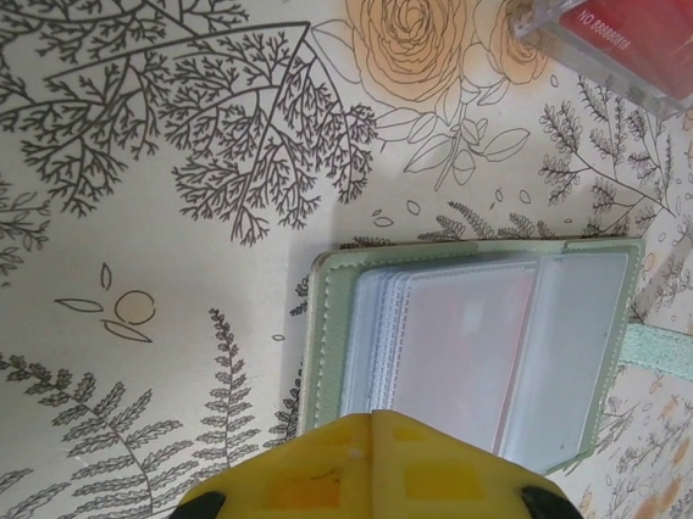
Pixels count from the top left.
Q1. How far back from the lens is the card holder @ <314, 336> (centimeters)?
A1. 11.1 centimeters

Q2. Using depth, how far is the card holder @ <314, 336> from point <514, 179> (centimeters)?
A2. 8.3 centimeters

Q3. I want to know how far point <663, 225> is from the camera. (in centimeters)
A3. 21.4 centimeters

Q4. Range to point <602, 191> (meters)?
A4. 0.178 meters

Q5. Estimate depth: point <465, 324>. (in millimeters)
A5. 133 millimeters

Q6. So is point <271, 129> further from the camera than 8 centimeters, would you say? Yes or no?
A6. yes

